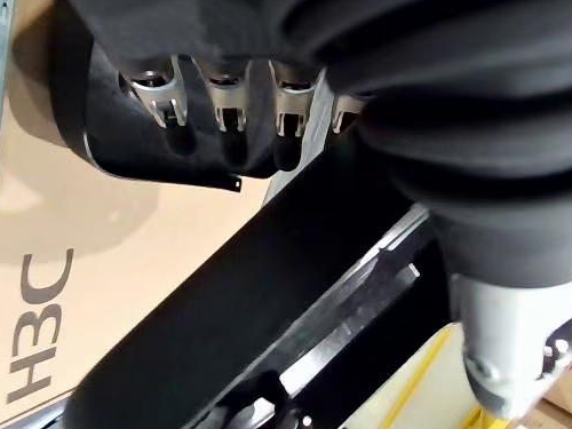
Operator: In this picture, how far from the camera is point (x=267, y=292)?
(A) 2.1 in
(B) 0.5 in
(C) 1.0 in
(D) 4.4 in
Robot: D
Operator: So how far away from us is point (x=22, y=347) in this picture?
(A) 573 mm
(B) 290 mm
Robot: B
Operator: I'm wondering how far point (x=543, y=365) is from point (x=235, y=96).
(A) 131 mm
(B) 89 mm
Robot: A
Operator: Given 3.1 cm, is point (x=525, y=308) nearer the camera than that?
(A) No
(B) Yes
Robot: A
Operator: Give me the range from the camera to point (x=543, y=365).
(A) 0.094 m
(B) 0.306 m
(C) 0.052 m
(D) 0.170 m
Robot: A
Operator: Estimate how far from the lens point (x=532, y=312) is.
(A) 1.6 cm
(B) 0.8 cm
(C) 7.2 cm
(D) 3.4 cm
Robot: C
